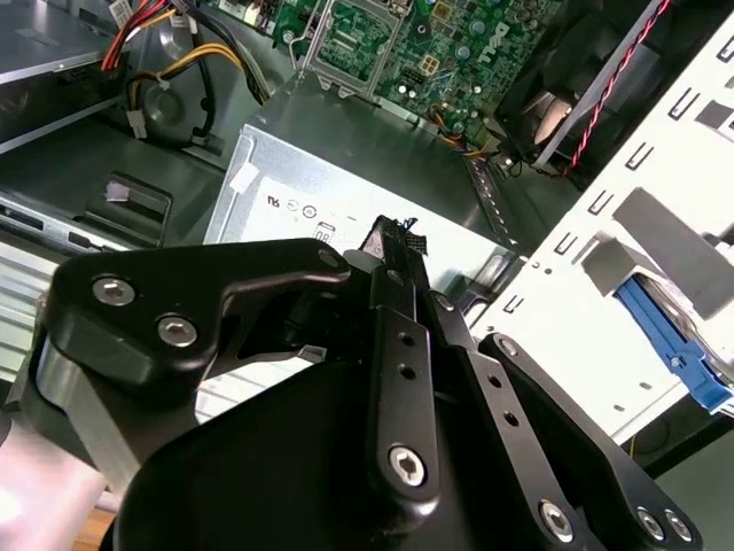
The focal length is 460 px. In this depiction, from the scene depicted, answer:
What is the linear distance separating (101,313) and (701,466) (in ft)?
7.083

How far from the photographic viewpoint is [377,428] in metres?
0.067

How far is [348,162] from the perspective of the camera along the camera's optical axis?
0.687 ft

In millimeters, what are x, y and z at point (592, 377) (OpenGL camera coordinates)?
(239, -109, -475)

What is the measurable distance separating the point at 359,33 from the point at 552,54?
0.399ft

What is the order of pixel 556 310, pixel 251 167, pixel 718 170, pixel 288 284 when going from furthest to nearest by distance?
pixel 556 310 → pixel 718 170 → pixel 251 167 → pixel 288 284

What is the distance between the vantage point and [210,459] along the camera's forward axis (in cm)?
6.1

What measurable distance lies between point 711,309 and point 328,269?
0.818ft

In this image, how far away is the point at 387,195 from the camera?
0.205m

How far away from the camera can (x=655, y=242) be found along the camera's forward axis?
318 mm

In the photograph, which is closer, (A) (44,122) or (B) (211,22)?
(A) (44,122)

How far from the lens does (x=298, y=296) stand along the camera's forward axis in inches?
4.14

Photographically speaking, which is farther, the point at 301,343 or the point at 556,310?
the point at 556,310

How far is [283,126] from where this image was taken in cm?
20.8

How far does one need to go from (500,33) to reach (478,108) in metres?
0.048

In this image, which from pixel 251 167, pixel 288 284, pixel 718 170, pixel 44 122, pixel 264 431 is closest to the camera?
pixel 264 431

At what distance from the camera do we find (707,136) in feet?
1.079

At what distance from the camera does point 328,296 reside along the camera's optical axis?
0.360 ft

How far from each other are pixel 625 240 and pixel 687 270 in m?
0.100

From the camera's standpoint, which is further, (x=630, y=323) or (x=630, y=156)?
(x=630, y=323)

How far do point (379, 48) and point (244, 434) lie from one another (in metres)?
0.272

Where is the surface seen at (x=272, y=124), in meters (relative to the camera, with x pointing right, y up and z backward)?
(-0.042, 0.067, -0.204)

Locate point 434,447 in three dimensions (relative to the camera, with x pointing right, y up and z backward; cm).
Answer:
(1.0, -2.6, -6.9)
